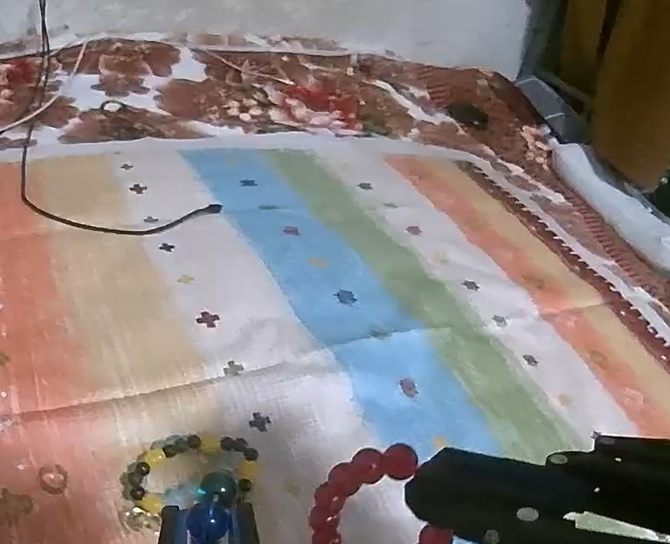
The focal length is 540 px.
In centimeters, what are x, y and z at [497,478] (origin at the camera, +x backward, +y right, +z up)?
(-16.5, 5.7, -6.5)

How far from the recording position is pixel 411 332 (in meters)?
0.517

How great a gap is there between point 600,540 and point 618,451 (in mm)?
63

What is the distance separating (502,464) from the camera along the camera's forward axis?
174 mm

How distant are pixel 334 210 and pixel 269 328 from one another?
261 mm

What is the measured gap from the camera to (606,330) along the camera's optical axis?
68.6 cm

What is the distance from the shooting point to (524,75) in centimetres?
139.3

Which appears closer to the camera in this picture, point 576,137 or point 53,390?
point 53,390

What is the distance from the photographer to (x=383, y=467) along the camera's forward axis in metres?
0.189

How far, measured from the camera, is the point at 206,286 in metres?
0.483

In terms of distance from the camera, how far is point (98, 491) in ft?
0.947

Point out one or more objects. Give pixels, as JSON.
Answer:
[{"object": "red bead bracelet", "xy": [371, 529]}]

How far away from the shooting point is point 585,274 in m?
0.808

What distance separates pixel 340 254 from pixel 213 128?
33.7 cm

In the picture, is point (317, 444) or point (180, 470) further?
point (317, 444)

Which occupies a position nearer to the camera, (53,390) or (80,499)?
(80,499)

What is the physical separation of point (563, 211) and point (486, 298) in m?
0.501

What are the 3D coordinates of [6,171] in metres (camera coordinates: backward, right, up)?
(-0.558, -0.383, 0.141)
